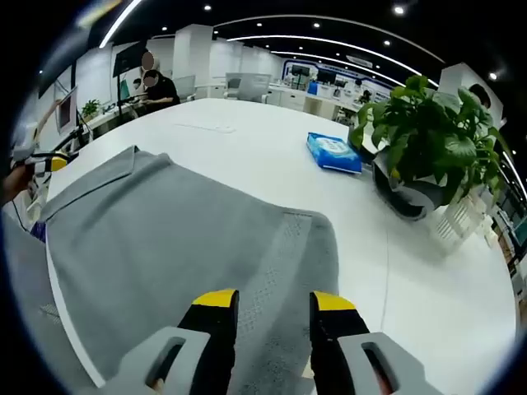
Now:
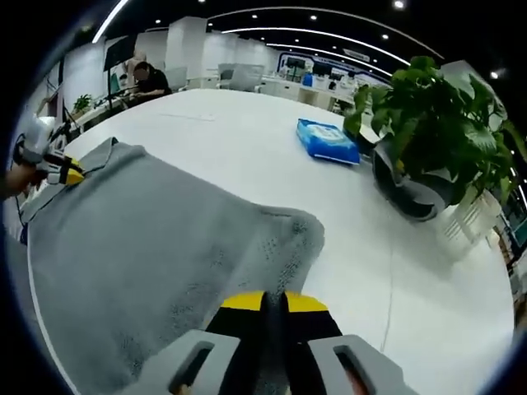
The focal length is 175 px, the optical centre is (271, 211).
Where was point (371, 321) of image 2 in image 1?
[373, 297]
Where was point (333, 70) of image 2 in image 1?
[337, 77]
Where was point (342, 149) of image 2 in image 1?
[346, 160]
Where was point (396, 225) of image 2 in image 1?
[393, 225]
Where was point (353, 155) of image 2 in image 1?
[356, 166]
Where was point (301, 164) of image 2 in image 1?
[311, 174]
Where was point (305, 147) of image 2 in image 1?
[315, 159]
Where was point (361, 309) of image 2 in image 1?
[363, 288]
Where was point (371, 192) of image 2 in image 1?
[372, 196]
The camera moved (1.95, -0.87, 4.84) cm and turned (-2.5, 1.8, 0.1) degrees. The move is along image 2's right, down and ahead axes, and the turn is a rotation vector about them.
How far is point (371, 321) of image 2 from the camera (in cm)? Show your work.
Same point in image 1: (373, 297)
Lens distortion: too large to triangulate
Depth by eye ≈ 11.7 cm
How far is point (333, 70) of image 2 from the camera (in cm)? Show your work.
Same point in image 1: (337, 77)
Lens distortion: too large to triangulate
Depth by eye ≈ 395.8 cm
